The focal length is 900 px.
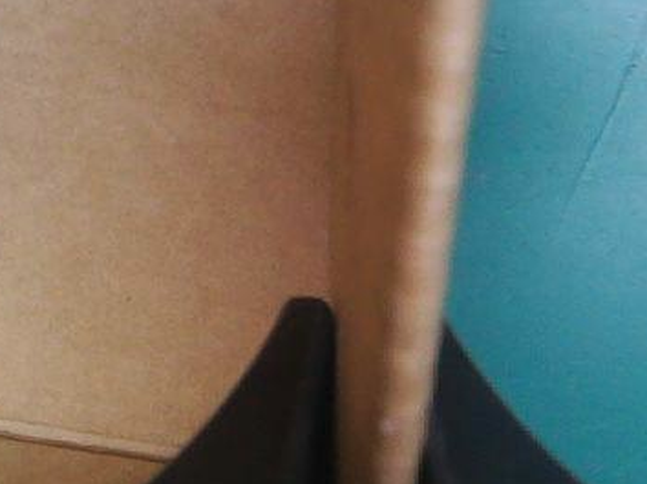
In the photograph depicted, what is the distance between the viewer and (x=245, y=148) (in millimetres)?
174

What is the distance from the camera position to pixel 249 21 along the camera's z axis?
166 millimetres

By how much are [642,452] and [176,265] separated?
106 millimetres

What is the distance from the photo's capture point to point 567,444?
200mm

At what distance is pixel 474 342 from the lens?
19.3 cm

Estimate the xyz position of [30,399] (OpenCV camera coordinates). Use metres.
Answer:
(-0.062, 0.033, 0.201)

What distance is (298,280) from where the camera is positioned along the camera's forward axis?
0.182 meters

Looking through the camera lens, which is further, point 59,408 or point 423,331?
point 59,408

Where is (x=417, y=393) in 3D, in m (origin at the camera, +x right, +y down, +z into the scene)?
(0.010, 0.015, 0.094)

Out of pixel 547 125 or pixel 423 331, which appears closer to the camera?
pixel 423 331

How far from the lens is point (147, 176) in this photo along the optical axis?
0.179 metres

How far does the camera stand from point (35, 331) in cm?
19.5

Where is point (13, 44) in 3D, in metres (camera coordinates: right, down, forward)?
(-0.060, -0.038, 0.174)

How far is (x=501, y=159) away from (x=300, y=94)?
42 mm

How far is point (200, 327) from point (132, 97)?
49 mm

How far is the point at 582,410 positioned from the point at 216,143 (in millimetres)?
96

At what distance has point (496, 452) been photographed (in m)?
0.086

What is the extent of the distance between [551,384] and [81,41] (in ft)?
0.391

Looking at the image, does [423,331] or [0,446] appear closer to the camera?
[423,331]

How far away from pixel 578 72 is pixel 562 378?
2.60 inches

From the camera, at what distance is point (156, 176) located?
0.588 feet
